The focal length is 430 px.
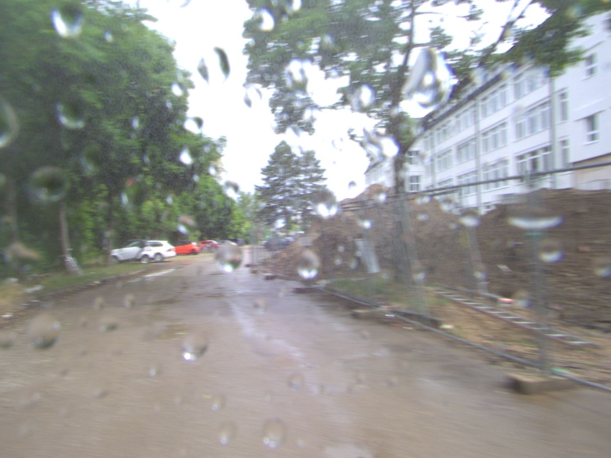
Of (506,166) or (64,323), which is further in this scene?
(506,166)

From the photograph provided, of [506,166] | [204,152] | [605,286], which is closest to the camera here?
[605,286]

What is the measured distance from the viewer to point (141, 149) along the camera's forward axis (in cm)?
1646

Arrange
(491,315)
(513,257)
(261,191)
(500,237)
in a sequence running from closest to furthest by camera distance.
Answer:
(491,315), (513,257), (500,237), (261,191)

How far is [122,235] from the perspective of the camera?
112 ft

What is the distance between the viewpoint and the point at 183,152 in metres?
19.2

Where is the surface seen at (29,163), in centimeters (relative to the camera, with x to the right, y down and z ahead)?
(-1110, -257, 1628)

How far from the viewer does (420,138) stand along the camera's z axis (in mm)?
9348

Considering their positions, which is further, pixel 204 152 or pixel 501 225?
pixel 204 152

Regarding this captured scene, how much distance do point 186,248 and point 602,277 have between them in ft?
127

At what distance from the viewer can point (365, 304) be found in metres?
8.63

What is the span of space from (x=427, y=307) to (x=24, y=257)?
11.8 meters

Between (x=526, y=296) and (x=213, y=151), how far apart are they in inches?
609

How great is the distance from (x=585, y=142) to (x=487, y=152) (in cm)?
2072

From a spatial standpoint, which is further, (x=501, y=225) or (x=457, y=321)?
(x=501, y=225)

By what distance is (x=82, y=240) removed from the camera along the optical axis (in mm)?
24632

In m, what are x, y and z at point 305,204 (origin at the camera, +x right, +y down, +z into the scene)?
(-0.16, -3.66, 66.90)

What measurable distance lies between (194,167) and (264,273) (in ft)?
20.6

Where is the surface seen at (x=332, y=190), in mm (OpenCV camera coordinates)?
(4011, -5809, 68332)

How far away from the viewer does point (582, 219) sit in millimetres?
10028

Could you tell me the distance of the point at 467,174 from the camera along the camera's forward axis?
185 feet

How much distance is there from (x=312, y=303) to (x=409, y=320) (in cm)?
251

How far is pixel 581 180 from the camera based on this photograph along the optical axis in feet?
104
